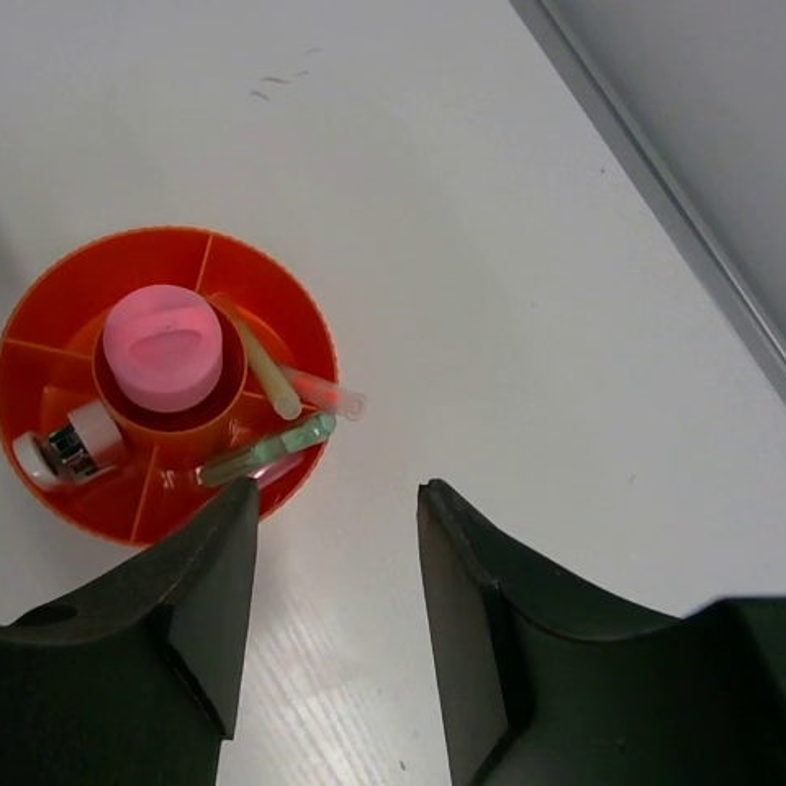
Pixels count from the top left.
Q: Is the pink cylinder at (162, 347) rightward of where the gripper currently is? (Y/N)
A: N
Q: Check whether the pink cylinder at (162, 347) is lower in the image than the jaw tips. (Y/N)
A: N
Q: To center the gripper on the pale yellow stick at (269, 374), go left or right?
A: left
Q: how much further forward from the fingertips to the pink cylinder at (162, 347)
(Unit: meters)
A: 0.082
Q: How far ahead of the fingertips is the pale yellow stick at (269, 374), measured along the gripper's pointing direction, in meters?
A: 0.117
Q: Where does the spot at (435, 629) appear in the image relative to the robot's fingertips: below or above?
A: below
